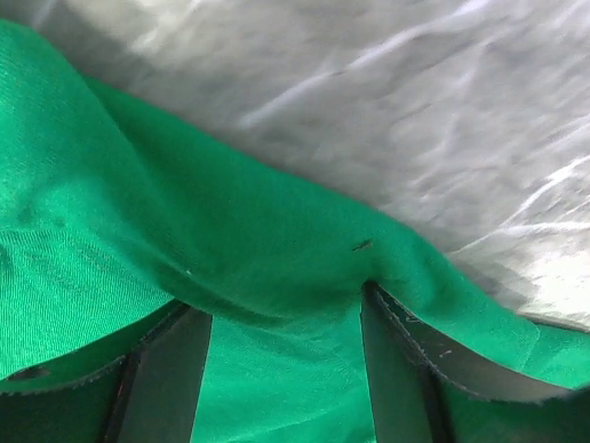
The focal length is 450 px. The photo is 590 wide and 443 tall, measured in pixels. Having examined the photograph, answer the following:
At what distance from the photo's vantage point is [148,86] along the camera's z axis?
0.328ft

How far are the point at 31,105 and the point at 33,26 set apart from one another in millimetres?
16

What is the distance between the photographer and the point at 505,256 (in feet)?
0.468

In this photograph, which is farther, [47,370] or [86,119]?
[86,119]

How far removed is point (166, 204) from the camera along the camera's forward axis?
117 millimetres

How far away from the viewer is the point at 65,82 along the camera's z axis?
0.309ft

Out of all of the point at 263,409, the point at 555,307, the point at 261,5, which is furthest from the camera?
the point at 263,409

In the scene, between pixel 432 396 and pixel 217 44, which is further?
pixel 217 44

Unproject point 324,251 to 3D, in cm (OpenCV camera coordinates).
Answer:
(0.8, 0.9, 12.9)

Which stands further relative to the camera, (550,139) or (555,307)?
(555,307)

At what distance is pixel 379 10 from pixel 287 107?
0.028 meters

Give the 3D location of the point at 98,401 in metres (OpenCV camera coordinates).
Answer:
(-0.030, 0.028, 0.069)

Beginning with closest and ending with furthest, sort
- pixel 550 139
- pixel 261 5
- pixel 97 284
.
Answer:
pixel 261 5 → pixel 550 139 → pixel 97 284

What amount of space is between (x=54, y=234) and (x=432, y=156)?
0.101 metres

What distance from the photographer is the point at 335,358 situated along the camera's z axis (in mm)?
174

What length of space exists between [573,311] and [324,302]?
0.099m

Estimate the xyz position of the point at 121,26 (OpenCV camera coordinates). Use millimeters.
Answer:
(-35, -39, 91)

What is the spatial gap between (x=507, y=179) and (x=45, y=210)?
12.0cm

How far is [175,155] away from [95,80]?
23 mm

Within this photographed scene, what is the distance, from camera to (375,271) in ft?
0.449

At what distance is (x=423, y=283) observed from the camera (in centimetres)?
14.0

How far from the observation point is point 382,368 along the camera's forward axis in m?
0.108

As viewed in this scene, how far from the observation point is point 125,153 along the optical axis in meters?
0.106
